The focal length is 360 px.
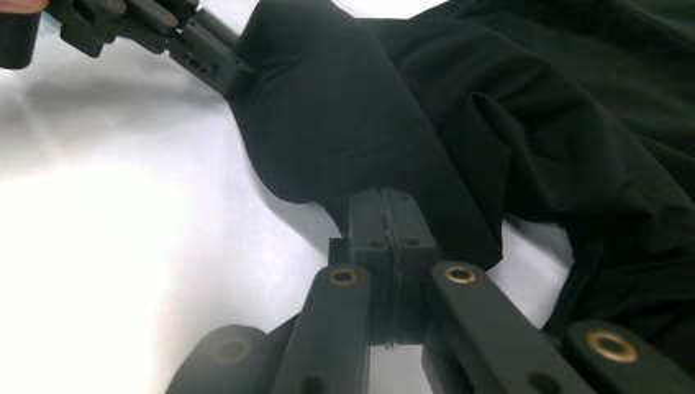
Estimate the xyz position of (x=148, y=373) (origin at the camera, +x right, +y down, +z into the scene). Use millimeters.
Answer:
(-74, 66, 131)

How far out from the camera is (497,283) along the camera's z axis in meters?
0.137

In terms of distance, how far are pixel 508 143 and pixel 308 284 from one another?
95mm

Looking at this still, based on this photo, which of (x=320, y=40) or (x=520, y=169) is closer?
(x=520, y=169)

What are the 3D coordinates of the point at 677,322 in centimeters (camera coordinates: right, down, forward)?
(10.4, 4.0, 11.1)

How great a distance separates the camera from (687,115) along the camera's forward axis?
6.39 inches

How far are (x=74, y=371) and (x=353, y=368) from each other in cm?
14.1

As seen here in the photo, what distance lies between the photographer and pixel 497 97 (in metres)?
0.167

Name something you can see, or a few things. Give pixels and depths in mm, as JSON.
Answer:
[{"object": "black cloth", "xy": [492, 123], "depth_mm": 129}]

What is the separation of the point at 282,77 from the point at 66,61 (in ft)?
0.565

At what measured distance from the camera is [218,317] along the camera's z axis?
0.458 ft

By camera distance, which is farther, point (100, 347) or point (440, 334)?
point (100, 347)

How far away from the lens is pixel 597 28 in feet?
0.647

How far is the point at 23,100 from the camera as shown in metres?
0.222

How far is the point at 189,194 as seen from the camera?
172 mm

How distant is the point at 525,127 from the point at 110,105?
0.229 metres

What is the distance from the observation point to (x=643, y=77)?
179mm
